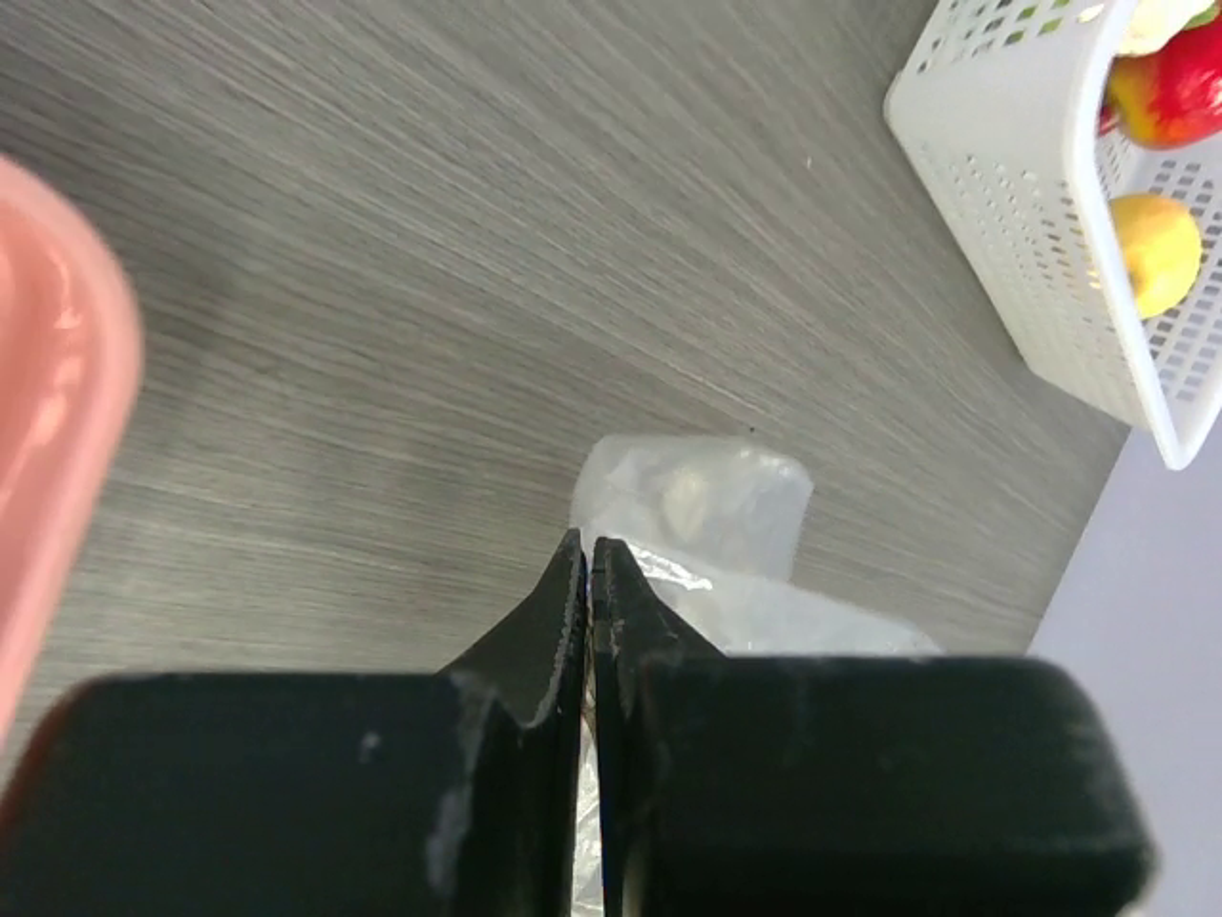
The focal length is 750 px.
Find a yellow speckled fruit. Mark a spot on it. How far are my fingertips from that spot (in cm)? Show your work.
Where the fingertips would meet: pixel (596, 554), depth: about 14.9 cm
Yellow speckled fruit: pixel (1156, 228), depth: about 42.3 cm
Ahead = object depth - fingertip depth = 42.3 - 14.9 = 27.4 cm
Right of the fingertips: about 31.4 cm
Down from the fingertips: about -15.2 cm
Straight-line distance = sqrt(ahead^2 + right^2 + down^2) = sqrt(27.4^2 + 31.4^2 + (-15.2)^2) = 44.4 cm
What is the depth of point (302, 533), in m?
0.230
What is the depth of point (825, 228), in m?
0.340
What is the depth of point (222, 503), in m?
0.212
